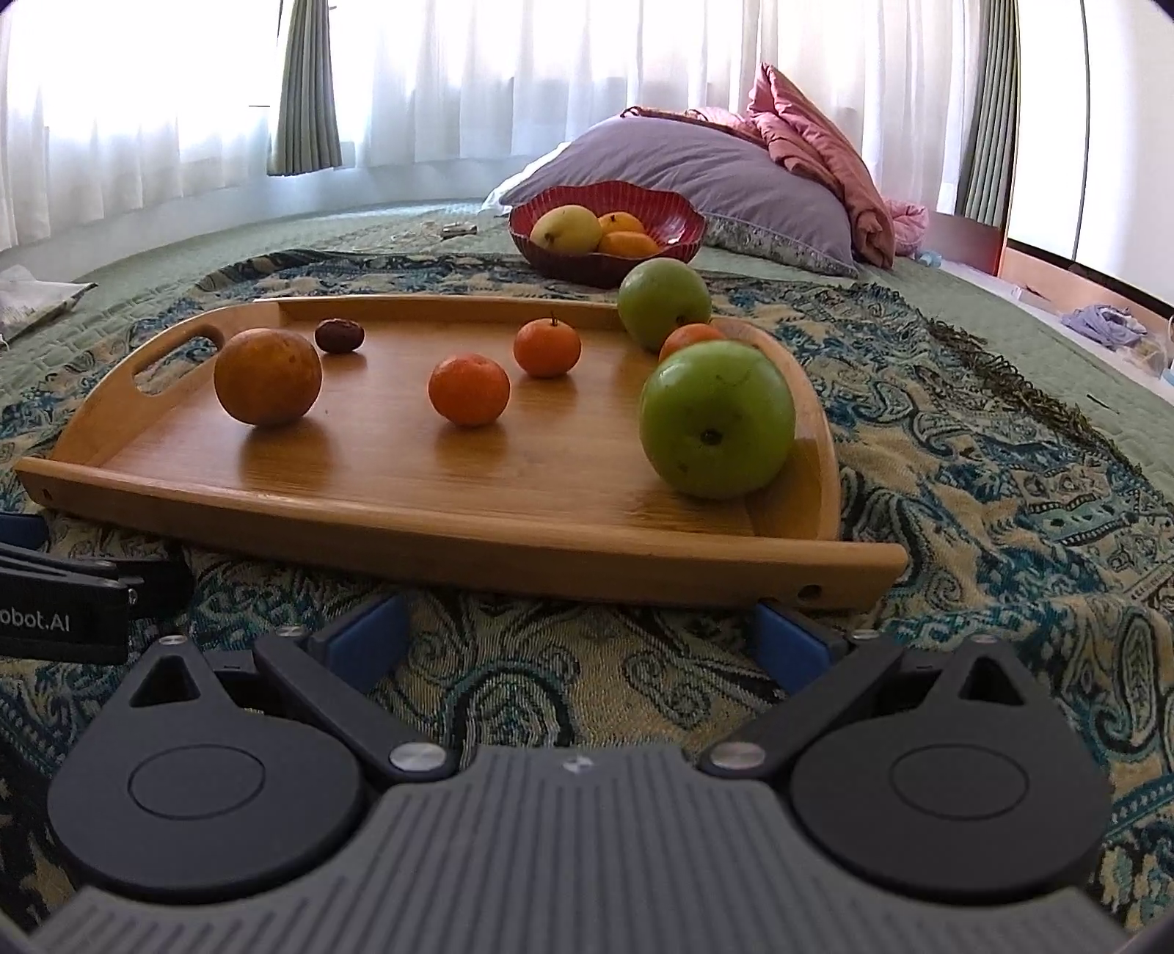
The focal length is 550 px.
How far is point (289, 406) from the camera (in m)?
0.213
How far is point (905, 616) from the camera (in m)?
0.149
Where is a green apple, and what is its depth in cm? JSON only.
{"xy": [715, 409], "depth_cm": 17.2}
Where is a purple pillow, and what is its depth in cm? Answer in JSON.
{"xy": [760, 210], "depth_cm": 79.3}
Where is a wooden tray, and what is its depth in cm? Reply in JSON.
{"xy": [548, 501], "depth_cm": 19.6}
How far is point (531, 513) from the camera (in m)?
0.190
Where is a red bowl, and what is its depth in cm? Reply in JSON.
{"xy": [670, 220], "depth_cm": 58.3}
